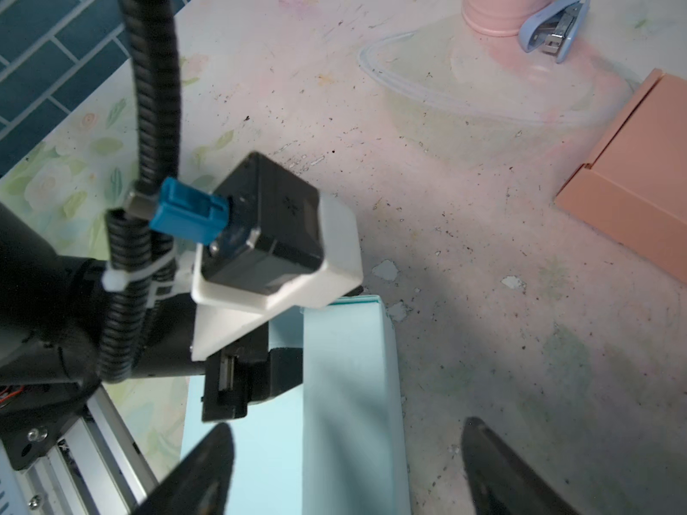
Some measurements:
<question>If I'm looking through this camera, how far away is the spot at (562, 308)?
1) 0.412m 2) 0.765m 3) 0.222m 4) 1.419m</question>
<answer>3</answer>
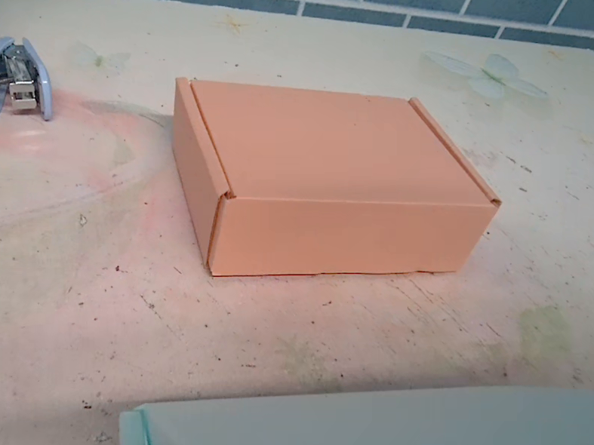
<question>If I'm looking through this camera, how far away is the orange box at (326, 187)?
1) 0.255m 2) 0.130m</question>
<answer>1</answer>
